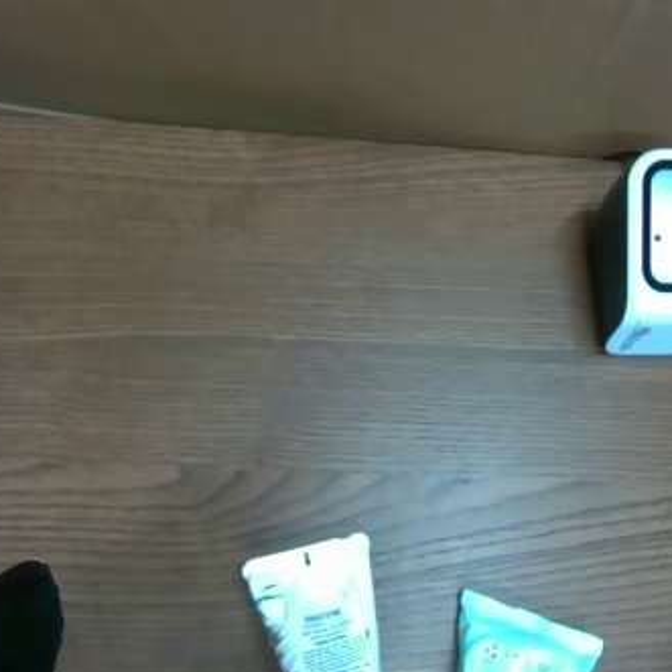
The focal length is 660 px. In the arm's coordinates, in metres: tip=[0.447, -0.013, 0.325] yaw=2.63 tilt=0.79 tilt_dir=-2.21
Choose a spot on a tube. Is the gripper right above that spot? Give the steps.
Tube: at (307, 581)
Where the gripper would land: (323, 592)
Error right in the picture: about -0.009 m
Error up in the picture: about 0.006 m
Picture right, in the arm's axes = (cos(yaw), sin(yaw)) = (cos(2.63), sin(2.63)) = (-0.872, 0.490)
Picture up, in the arm's axes = (-sin(yaw), cos(yaw)) = (-0.490, -0.872)
Move = error right * picture right + error up * picture up = -0.009 * (-0.872, 0.490) + 0.006 * (-0.490, -0.872) = (0.005, -0.010) m
Target = tip + move = (0.447, -0.013) + (0.005, -0.010) = (0.452, -0.023) m
Length of the move = sqrt(0.005^2 + (-0.010)^2) = 0.011 m
Lined up (within 0.02 m)? 0.011 < 0.02, so yes
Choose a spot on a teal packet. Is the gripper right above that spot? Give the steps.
Teal packet: at (528, 658)
Where the gripper would land: (323, 592)
Error right in the picture: about 0.123 m
Error up in the picture: about -0.037 m
Picture right, in the arm's axes = (cos(yaw), sin(yaw)) = (cos(2.63), sin(2.63)) = (-0.872, 0.490)
Picture up, in the arm's axes = (-sin(yaw), cos(yaw)) = (-0.490, -0.872)
Move = error right * picture right + error up * picture up = 0.123 * (-0.872, 0.490) + (-0.037) * (-0.490, -0.872) = (-0.089, 0.093) m
Target = tip + move = (0.447, -0.013) + (-0.089, 0.093) = (0.358, 0.080) m
Length of the move = sqrt((-0.089)^2 + 0.093^2) = 0.129 m
Lined up (within 0.02 m)? 0.129 >= 0.02, so no
